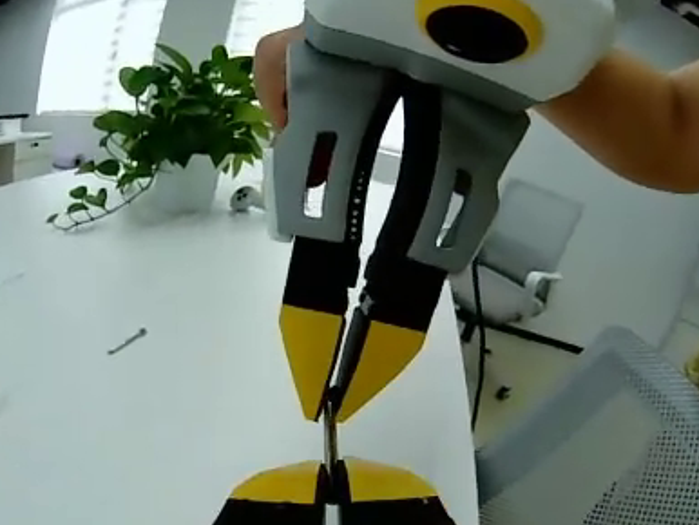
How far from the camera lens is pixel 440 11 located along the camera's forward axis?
0.212 feet

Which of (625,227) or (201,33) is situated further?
(201,33)

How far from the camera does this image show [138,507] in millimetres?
170

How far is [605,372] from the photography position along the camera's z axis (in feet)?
0.74

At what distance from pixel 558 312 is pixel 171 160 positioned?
91.45 inches

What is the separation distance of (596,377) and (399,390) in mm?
184

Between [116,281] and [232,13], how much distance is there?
8.204ft

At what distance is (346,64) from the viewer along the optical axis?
0.354 feet

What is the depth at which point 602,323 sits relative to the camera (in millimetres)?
2110

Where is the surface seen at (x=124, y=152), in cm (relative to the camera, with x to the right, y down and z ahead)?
(-41.4, -21.3, 60.3)

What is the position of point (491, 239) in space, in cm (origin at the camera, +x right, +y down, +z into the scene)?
(69.1, -11.7, 177.0)

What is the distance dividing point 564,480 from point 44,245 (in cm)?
71.7

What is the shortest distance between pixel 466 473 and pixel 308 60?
292 millimetres

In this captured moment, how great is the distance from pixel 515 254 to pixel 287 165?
174.5cm

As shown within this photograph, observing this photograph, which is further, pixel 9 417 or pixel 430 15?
pixel 9 417

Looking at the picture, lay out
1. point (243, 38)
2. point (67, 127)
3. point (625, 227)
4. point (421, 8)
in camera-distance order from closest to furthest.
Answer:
point (421, 8), point (625, 227), point (243, 38), point (67, 127)

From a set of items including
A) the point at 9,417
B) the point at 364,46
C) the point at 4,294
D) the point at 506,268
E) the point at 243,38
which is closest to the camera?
the point at 364,46

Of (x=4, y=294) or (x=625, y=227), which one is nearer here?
(x=4, y=294)

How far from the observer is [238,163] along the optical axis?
79.4 cm

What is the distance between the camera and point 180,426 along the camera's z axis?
0.25 meters

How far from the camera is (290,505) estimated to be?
75mm

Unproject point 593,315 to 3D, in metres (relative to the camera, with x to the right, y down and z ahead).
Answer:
(1.596, 0.314, 2.117)

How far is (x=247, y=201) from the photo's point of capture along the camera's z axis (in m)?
0.83
